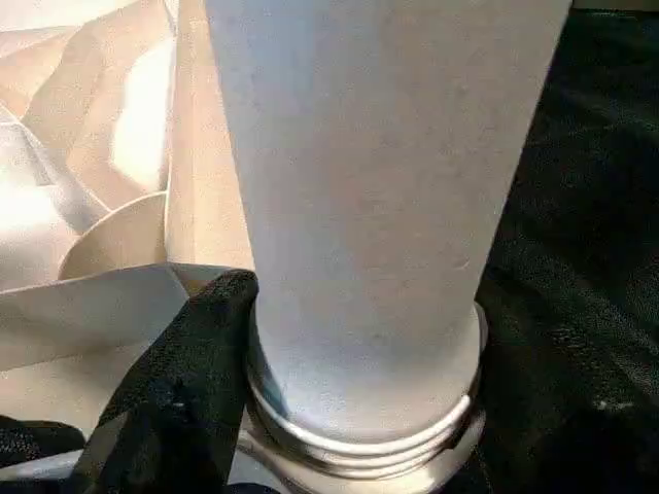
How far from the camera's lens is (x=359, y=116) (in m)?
0.046

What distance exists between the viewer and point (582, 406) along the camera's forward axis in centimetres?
6.2

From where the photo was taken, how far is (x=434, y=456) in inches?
3.27

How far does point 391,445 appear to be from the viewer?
79 mm

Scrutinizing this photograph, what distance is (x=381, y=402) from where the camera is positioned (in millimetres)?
75

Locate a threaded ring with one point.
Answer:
(360, 460)

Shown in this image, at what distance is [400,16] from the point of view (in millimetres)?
40

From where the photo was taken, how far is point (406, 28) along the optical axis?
4.0 cm

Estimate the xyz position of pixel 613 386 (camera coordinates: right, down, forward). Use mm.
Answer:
(42, 20, 61)

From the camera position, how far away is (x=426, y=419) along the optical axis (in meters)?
0.079

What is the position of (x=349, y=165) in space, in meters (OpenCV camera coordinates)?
(0.002, -0.011, 0.050)
